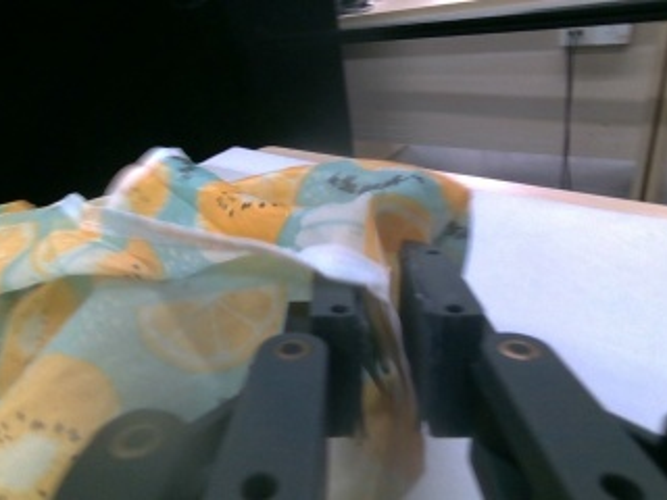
The estimated depth of the surface at (593,136) from the camera is 1.37 m.
In camera coordinates, the surface at (455,117) has a depth of 1.62 m.
The distance from the camera to the surface at (657,80) is 1.21 m.
The surface at (92,96) appears at a camera distance of 1.01 m.
